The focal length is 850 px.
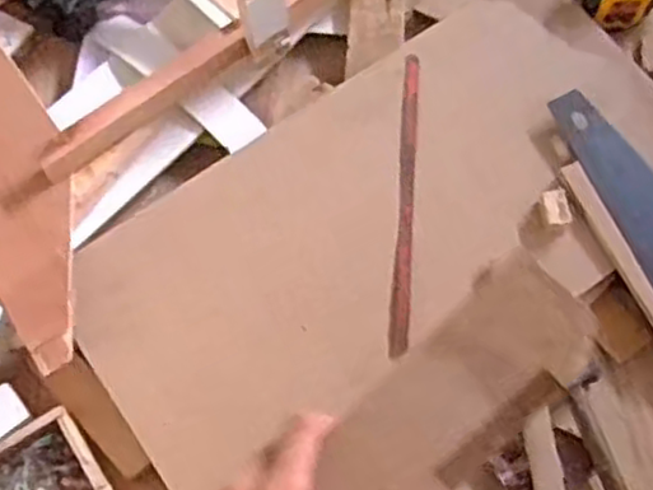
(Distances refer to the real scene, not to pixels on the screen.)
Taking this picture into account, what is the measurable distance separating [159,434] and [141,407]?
0.091ft

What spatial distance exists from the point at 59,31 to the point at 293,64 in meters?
0.28

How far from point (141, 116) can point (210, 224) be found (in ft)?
0.46

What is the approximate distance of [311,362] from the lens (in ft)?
2.50

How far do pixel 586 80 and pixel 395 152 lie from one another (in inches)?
7.98

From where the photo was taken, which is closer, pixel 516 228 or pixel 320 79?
pixel 516 228

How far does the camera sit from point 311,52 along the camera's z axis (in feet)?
3.07

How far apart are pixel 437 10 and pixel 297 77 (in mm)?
184

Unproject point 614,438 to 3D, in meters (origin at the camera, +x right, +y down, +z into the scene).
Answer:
(0.252, 0.169, 0.741)

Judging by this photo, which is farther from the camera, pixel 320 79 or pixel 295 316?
pixel 320 79

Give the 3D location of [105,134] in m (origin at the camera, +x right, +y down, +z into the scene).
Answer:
(-0.215, -0.108, 0.821)

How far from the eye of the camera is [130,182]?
33.19 inches

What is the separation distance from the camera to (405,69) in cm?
84.6

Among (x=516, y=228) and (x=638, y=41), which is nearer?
(x=516, y=228)

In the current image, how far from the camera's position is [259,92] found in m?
0.89

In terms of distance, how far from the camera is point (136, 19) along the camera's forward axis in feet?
3.06

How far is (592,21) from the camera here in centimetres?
85.9

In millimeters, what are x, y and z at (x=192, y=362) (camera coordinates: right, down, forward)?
(-119, 104, 753)

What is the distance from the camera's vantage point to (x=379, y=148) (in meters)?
0.82

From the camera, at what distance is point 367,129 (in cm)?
83.0

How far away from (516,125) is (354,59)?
7.75 inches
